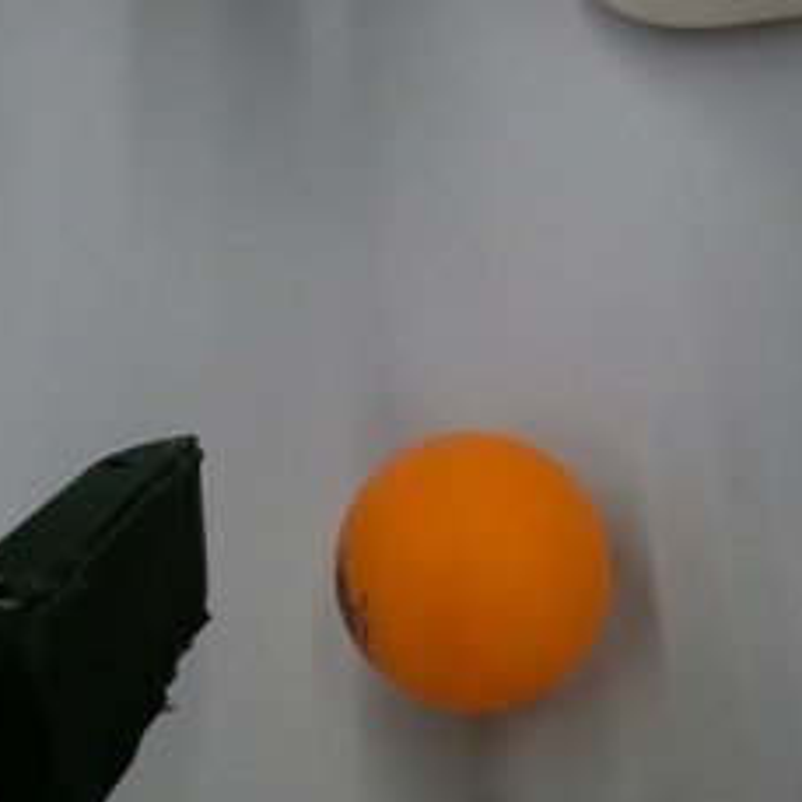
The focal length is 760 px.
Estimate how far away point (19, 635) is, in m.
0.057
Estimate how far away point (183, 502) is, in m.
0.085
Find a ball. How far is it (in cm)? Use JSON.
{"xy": [471, 572], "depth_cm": 10.0}
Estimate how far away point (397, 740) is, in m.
0.127
